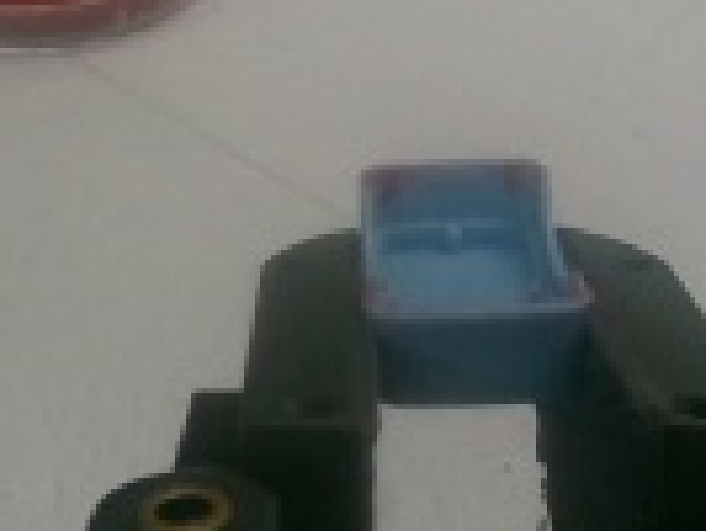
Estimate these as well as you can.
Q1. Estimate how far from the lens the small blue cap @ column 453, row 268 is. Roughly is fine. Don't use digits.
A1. Four inches.

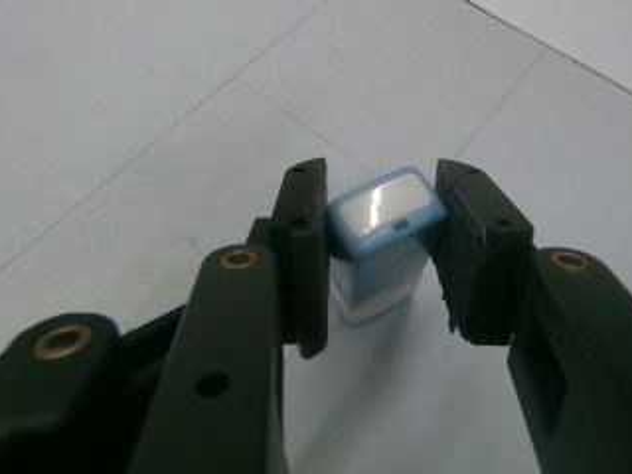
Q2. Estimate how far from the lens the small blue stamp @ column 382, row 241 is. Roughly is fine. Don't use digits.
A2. Four inches.

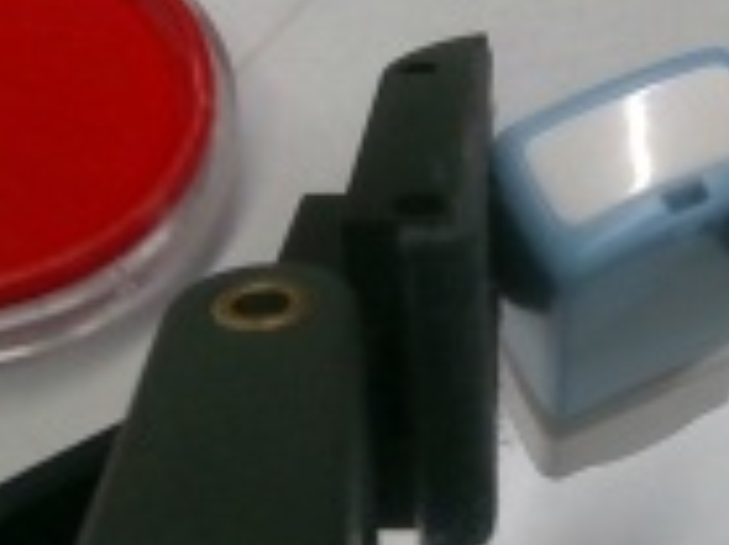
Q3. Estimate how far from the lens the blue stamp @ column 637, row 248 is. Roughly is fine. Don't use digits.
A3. Three inches.

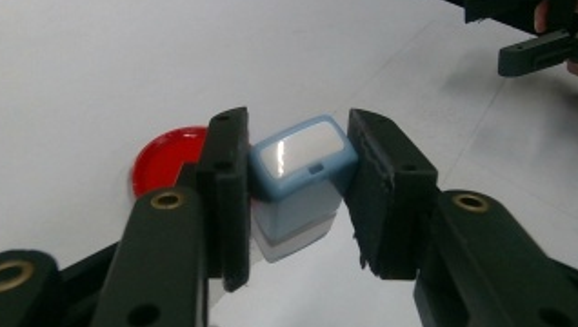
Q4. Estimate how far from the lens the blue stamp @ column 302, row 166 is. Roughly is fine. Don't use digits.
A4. Four inches.

